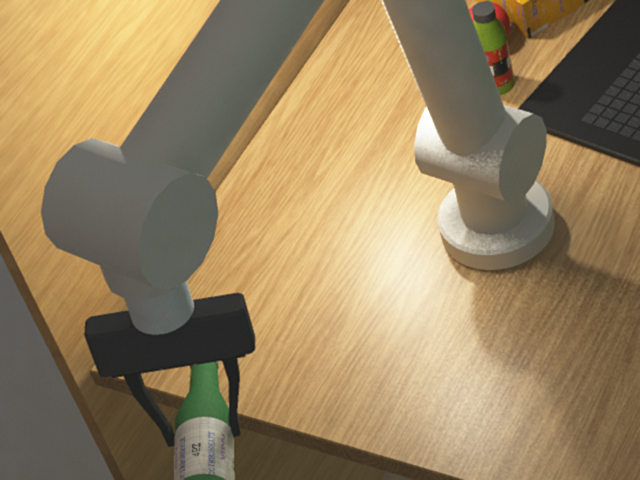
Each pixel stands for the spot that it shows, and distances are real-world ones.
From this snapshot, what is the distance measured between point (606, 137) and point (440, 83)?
39.0 cm

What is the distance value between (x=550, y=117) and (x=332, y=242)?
332 millimetres

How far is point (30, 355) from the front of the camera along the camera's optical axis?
3.49m

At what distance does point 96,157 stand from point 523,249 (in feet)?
2.36

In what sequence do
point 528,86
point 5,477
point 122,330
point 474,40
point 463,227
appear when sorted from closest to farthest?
point 122,330 < point 474,40 < point 463,227 < point 528,86 < point 5,477

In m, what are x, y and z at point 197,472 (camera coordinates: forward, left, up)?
(1.733, 0.120, -0.227)

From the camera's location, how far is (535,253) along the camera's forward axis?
7.083ft

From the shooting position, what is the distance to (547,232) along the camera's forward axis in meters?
2.16

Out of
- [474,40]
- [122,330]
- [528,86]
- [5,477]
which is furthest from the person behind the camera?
[5,477]

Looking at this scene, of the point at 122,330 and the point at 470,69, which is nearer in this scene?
the point at 122,330

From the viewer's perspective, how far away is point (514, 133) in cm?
203.9

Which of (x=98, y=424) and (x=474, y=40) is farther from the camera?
(x=98, y=424)

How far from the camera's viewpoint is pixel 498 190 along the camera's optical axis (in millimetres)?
2054

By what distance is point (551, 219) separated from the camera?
7.111 feet

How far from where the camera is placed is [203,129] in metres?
1.60

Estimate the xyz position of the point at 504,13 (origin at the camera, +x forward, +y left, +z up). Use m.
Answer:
(2.419, -0.252, 0.309)

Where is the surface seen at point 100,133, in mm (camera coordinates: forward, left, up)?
(2148, 266, 129)

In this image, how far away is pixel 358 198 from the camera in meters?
2.30

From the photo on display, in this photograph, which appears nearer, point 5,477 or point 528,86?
point 528,86

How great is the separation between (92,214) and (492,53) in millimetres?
904

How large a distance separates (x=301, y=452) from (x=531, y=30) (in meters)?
0.79

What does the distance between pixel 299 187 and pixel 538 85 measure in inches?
13.65

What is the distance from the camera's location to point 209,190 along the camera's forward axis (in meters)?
1.59
